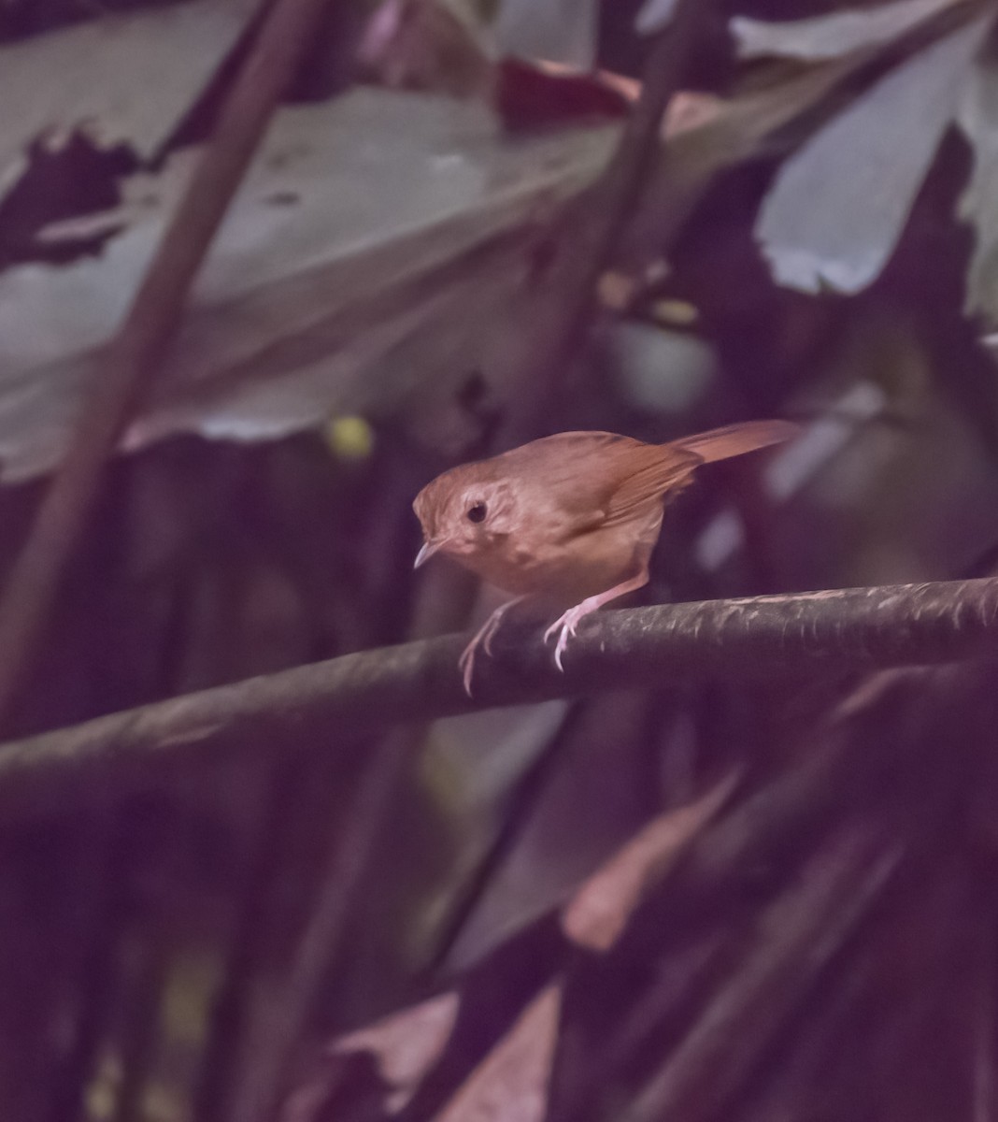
(1) camera to the brown bird seen at 567,515 distance pls
(in metres) Round it. Digits only.
Solution: 0.60
(2) Which one's further back, the point at 309,74 or the leaf seen at 863,172?
Solution: point at 309,74
(3) camera to the point at 160,337 distance pls
(in metres) Round it. Digits only.
Solution: 0.72
(4) Tell me how far into the scene the point at 572,593 sits, measured from the camera. (in metres) Round it. Digits only.
Solution: 0.60
(5) I'm checking: the point at 486,326 further than 0.5 meters from the camera?
Solution: yes
